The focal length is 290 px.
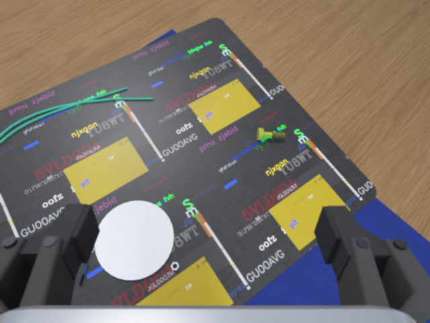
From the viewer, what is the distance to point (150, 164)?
17.22 inches

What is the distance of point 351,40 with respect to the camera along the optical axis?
5.043 ft

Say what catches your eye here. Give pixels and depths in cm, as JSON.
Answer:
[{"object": "bolt", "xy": [83, 273], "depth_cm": 36.8}, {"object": "nut", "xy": [176, 268], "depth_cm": 37.7}, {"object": "coaster", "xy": [134, 240], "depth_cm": 38.8}]

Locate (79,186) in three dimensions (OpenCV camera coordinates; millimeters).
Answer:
(-197, 37, 416)

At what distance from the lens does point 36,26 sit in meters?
1.424

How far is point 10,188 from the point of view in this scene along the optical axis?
409 millimetres

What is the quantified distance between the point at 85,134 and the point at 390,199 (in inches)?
47.30

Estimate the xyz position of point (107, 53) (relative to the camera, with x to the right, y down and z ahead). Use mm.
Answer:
(-522, -525, 1389)

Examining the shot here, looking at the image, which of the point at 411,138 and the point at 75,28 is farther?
the point at 75,28

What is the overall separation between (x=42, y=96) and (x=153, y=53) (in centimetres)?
19.9

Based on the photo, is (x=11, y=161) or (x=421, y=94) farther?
(x=421, y=94)

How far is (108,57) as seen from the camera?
137.6cm

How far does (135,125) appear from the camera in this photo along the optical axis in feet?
1.521

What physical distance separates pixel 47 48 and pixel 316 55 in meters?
1.331

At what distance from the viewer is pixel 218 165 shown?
44.5cm

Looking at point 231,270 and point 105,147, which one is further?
point 105,147

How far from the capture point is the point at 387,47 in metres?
1.535

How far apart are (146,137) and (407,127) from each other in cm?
133.8
